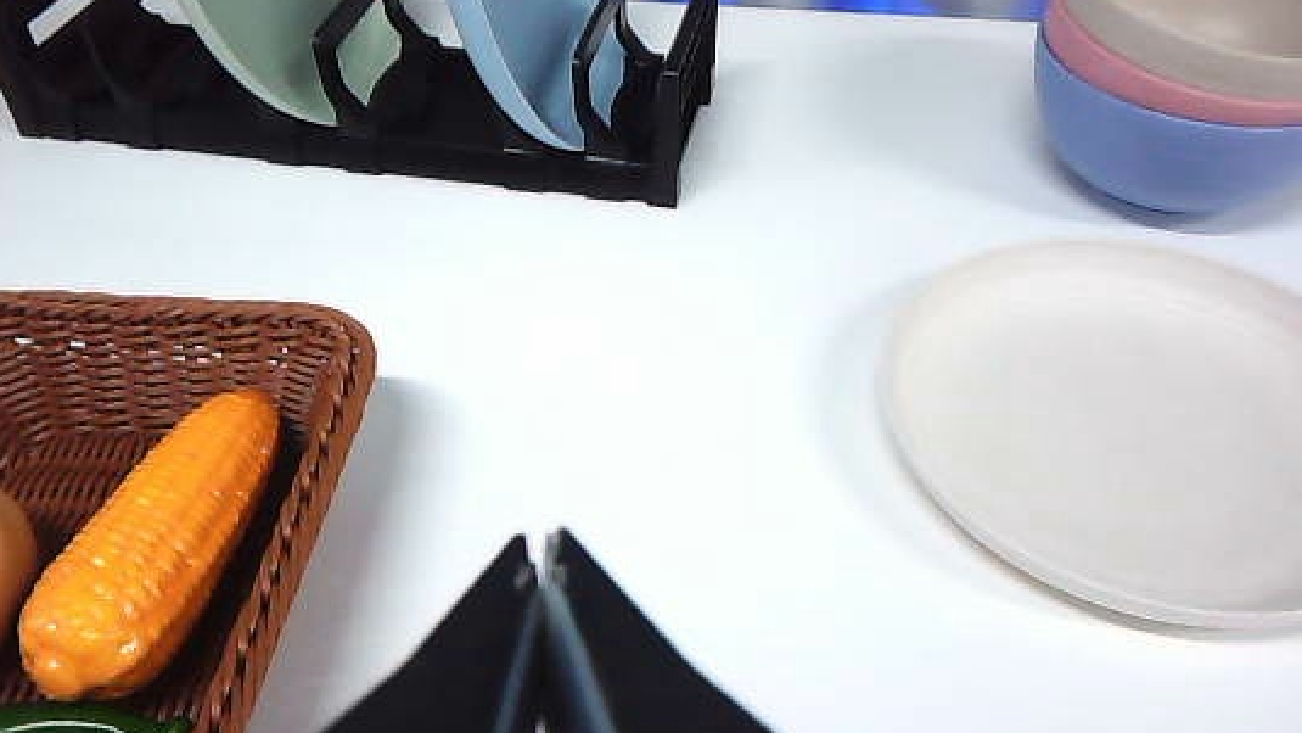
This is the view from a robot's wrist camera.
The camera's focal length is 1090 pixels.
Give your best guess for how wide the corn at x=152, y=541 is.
4.6 cm
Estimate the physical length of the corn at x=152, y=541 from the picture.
Estimated 12.7 cm.
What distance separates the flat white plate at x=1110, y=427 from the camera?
It's about 44.6 cm away.
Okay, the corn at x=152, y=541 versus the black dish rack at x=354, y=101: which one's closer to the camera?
The corn is closer.
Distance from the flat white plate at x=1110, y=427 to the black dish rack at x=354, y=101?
It's about 41.1 cm.
